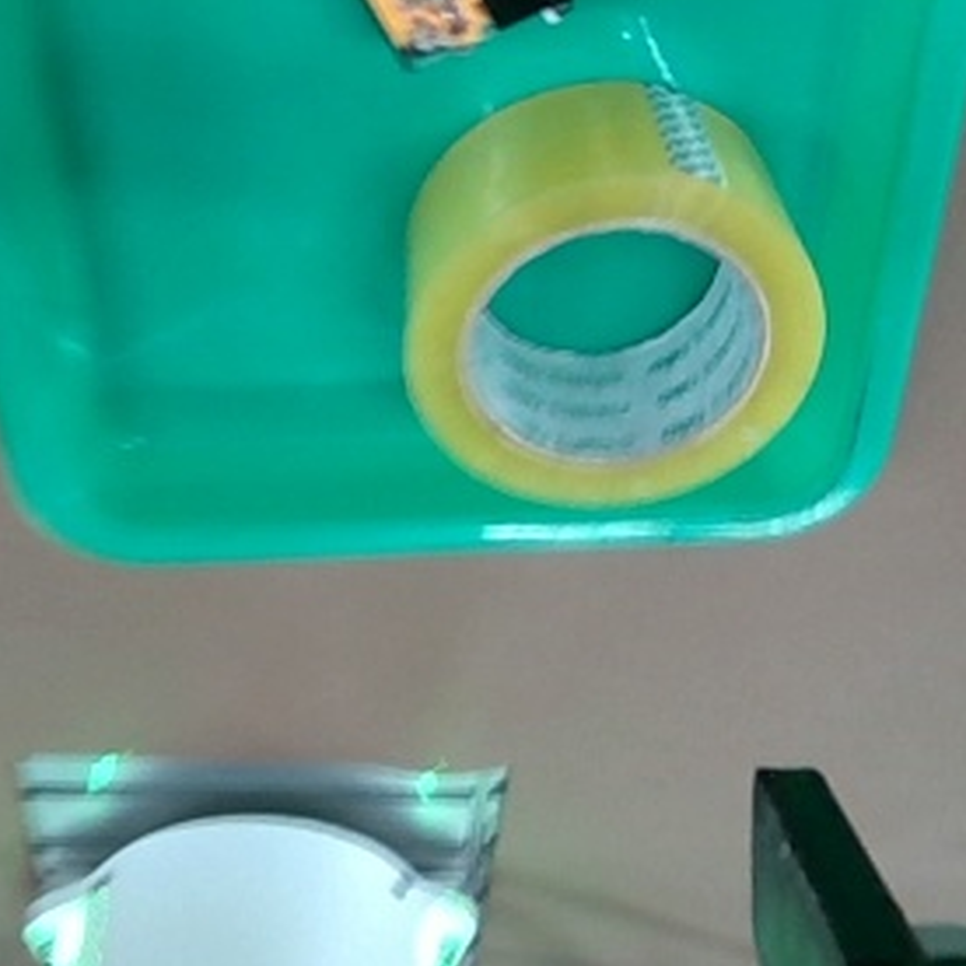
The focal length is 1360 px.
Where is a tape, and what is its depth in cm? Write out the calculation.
Pixel: (649, 421)
Edge pixels: (615, 85), (615, 502)
Apparent size = 502 − 85 = 417 px
Physical size ≈ 11.8 cm
Depth = focal length × physical size / apparent size = 1360 × 11.8 / 417 = 38.5 cm
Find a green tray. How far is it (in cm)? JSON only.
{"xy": [180, 148], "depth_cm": 37.3}
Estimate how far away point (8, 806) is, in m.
0.546
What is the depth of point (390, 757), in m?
0.535
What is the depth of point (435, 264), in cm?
34.9
